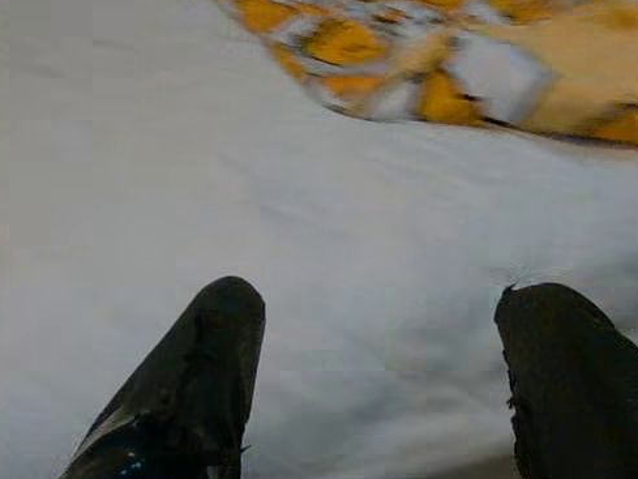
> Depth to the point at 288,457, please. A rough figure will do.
About 0.35 meters.
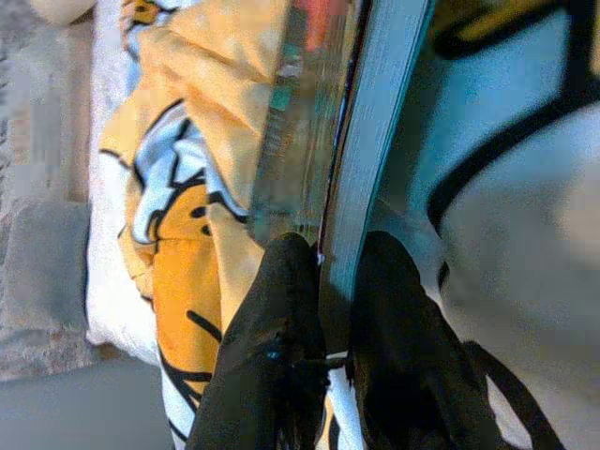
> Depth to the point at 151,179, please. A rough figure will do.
About 0.28 meters.
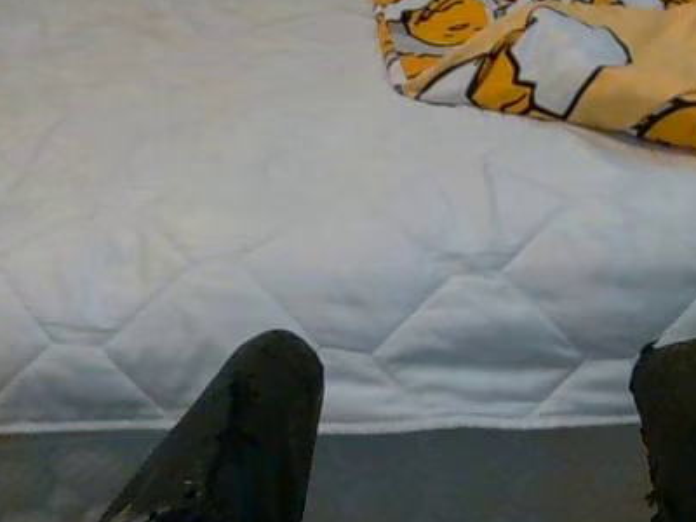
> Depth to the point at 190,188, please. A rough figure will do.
About 0.61 meters.
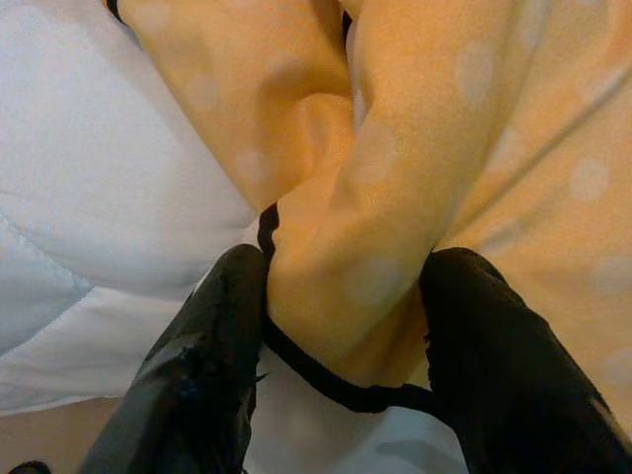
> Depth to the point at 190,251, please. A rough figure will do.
About 0.15 meters.
